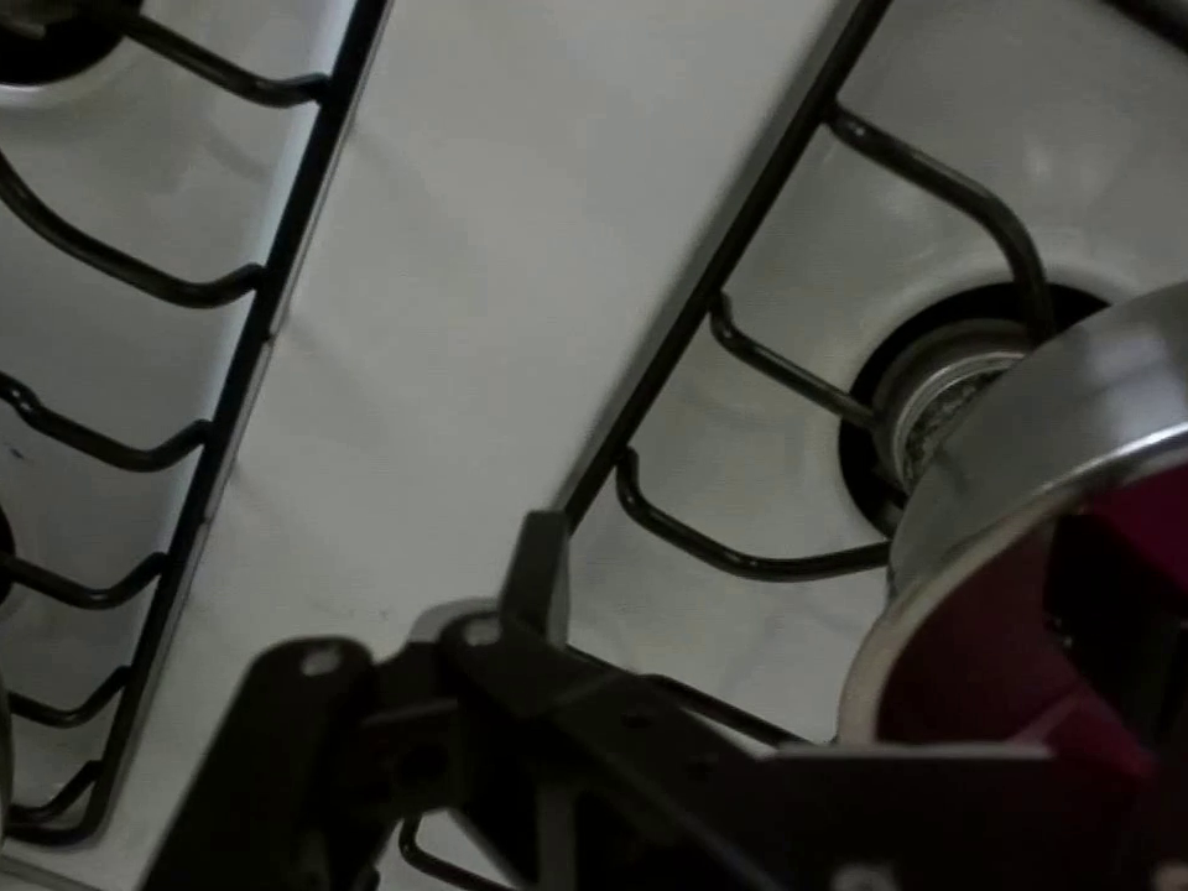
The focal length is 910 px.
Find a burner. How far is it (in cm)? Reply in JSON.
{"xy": [942, 357], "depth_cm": 28.2}
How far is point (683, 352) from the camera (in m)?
0.27
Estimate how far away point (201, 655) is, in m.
0.34
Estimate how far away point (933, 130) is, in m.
0.25
